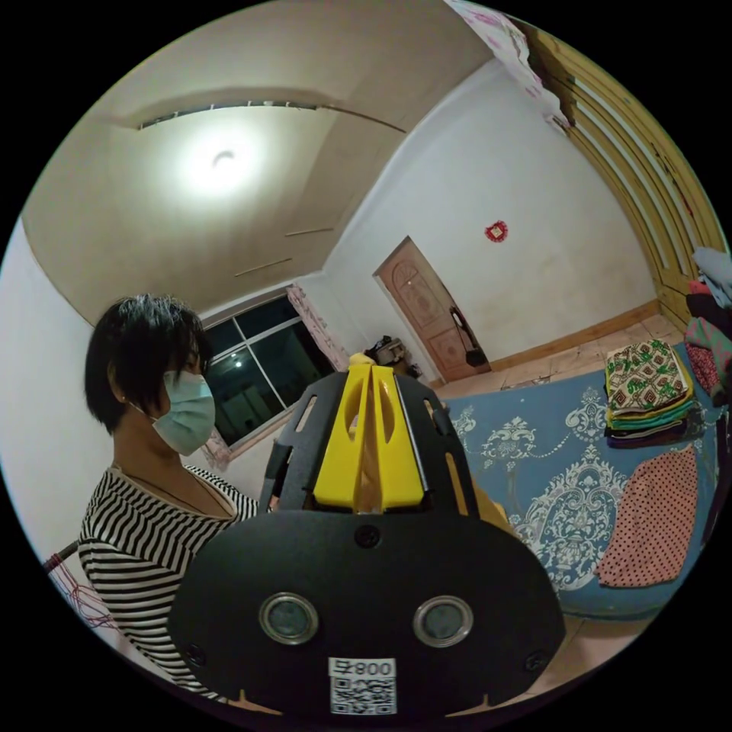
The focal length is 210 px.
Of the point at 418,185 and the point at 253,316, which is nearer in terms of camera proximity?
the point at 418,185

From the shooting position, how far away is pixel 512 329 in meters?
3.14

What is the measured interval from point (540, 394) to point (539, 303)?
234.0cm

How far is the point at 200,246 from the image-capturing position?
2.41 meters

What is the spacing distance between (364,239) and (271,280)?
91.06 inches

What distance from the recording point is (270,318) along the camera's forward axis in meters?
4.82

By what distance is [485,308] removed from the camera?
3.33m

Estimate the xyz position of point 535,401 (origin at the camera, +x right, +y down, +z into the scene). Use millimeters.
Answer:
(1175, 208, 1226)

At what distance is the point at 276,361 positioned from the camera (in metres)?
4.74

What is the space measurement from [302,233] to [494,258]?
3573mm

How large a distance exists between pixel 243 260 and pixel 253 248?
0.996 feet

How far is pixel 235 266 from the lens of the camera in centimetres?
332.7

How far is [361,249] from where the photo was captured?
173.48 inches

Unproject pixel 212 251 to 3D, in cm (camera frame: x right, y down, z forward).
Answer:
(-260.6, -200.5, 266.2)

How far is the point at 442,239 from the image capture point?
320.1 cm

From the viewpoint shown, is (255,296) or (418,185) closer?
(418,185)

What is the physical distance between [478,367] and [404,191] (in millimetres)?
3696

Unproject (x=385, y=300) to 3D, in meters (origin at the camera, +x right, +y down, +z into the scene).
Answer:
(0.383, -1.606, 4.682)

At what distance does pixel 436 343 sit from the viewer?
4489mm

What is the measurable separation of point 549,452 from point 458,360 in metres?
3.64

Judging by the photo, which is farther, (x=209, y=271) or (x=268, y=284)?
(x=268, y=284)
